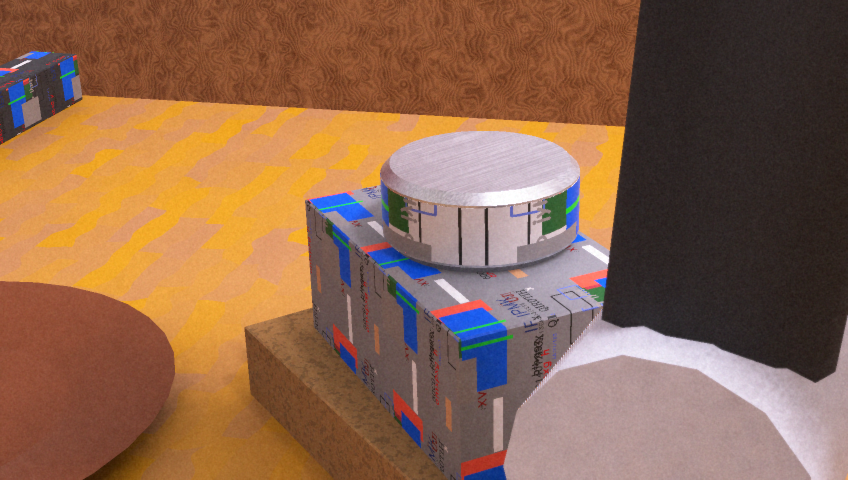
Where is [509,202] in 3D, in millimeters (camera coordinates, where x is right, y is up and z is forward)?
(34, 15, 511)

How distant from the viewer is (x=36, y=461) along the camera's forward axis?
58.6 cm

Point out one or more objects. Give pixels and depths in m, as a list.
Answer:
- can [480,201]: 0.510 m

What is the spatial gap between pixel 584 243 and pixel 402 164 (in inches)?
3.34

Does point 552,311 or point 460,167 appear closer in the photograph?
point 552,311

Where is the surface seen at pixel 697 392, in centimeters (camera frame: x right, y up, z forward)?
(6.4, -3.6, 30.0)

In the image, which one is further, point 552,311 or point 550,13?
point 550,13

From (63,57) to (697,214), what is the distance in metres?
0.906

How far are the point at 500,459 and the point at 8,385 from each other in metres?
0.292

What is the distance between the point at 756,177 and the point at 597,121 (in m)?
1.124

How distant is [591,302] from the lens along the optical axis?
0.498 meters

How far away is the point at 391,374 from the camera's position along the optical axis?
545 mm

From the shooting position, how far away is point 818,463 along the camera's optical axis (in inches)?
11.84

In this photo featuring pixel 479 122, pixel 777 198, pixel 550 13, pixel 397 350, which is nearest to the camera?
pixel 777 198

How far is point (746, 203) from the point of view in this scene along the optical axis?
29.1 centimetres

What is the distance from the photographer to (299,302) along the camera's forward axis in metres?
0.750

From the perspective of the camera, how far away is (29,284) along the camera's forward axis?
2.447 ft

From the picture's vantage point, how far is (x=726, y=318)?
304 mm
